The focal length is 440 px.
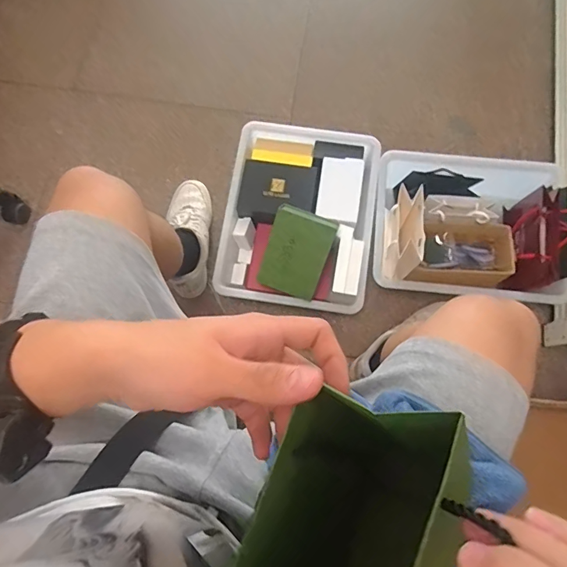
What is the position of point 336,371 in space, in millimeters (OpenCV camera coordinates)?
(33, 54, 269)

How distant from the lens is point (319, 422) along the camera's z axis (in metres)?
0.25

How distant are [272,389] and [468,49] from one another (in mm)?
1483

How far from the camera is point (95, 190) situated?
0.53 meters

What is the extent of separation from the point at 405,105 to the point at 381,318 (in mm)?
603

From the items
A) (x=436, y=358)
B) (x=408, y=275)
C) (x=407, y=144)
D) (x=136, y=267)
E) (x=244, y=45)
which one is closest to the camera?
(x=436, y=358)

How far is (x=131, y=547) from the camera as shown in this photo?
262 millimetres

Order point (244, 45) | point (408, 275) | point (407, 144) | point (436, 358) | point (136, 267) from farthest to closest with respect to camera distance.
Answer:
point (244, 45)
point (407, 144)
point (408, 275)
point (136, 267)
point (436, 358)

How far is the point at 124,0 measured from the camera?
1366mm

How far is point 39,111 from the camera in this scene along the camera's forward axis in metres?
1.25

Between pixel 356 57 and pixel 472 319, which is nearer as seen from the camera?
pixel 472 319

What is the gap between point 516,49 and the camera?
4.330 ft

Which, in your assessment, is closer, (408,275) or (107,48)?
(408,275)

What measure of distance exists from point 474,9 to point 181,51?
0.89 meters

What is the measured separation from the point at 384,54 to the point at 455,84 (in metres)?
0.22

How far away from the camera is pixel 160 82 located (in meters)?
1.27

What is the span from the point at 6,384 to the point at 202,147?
1.03 meters

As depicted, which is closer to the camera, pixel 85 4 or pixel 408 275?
pixel 408 275

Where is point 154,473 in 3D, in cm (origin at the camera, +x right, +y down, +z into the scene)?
(-11.8, 17.5, 40.4)

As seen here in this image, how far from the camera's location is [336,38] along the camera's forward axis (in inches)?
50.39

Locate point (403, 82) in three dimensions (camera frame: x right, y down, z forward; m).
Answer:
(0.339, -0.568, 1.242)

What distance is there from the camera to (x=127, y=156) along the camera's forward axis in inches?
47.14

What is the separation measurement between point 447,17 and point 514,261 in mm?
853
